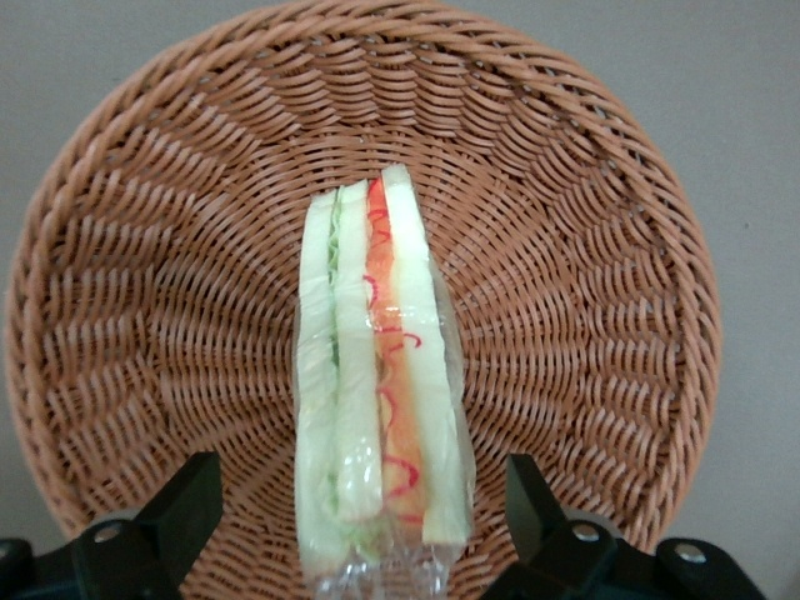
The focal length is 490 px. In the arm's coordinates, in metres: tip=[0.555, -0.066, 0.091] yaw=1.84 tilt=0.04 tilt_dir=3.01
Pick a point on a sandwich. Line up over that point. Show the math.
Sandwich: pixel (375, 375)
Where the gripper would land: (367, 461)
Offset right in the picture ≈ 0.004 m
Offset up in the picture ≈ 0.035 m
Picture right, in the arm's axes = (cos(yaw), sin(yaw)) = (cos(1.84), sin(1.84)) = (-0.266, 0.964)
Picture up, in the arm's axes = (-sin(yaw), cos(yaw)) = (-0.964, -0.266)
Move = offset right × picture right + offset up × picture up = 0.004 × (-0.266, 0.964) + 0.035 × (-0.964, -0.266) = (-0.035, -0.005) m
New position = tip + move = (0.555, -0.066) + (-0.035, -0.005) = (0.520, -0.071) m
Length of the move = √((-0.035)² + (-0.005)²) = 0.035 m
Lined up before the move (within 0.02 m)? 0.035 ≥ 0.02, so no
